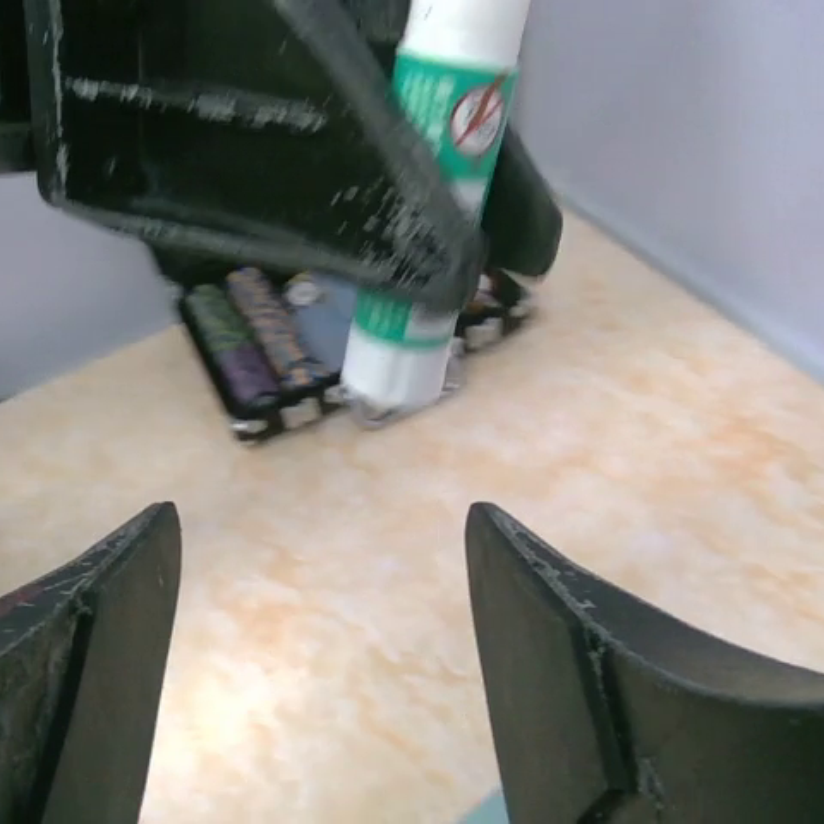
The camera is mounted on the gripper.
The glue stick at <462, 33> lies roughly 8.9 centimeters from the fingertips.
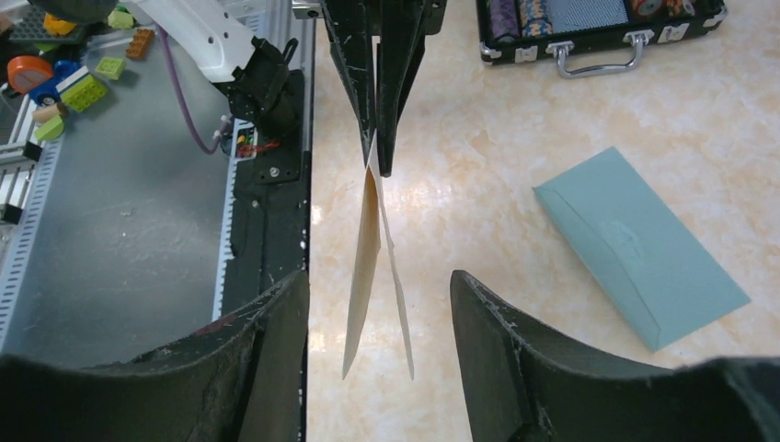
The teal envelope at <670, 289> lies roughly 41.9 centimeters from the fingertips.
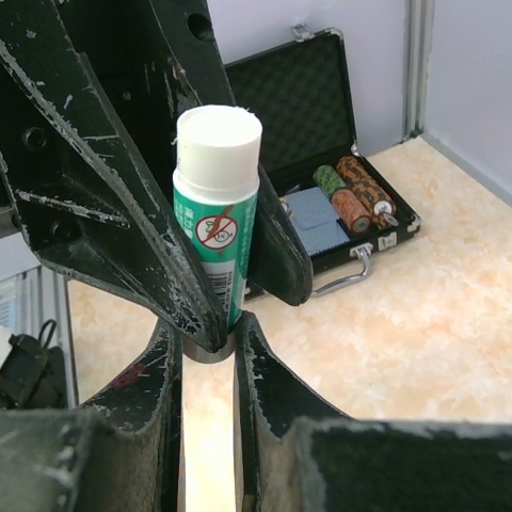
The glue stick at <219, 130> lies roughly 7.3 centimeters from the fingertips.
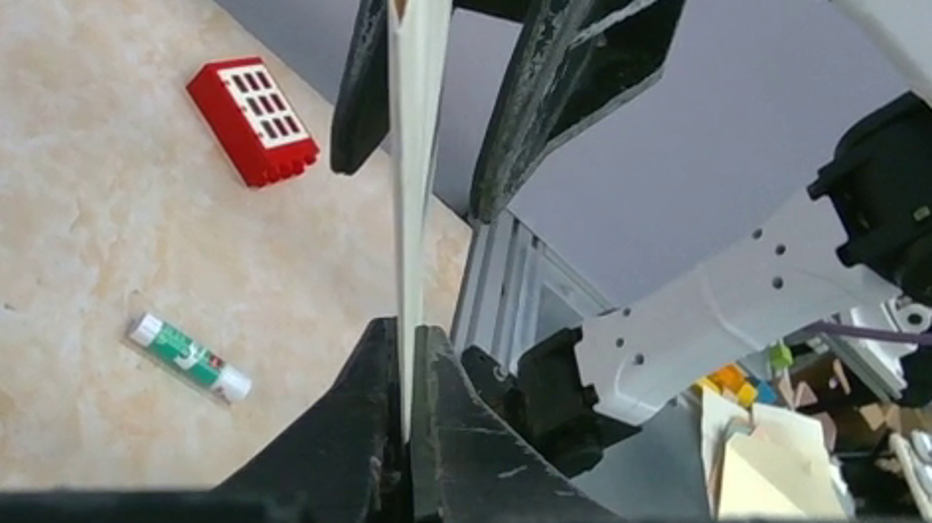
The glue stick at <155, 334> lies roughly 40.5 centimeters from the fingertips.
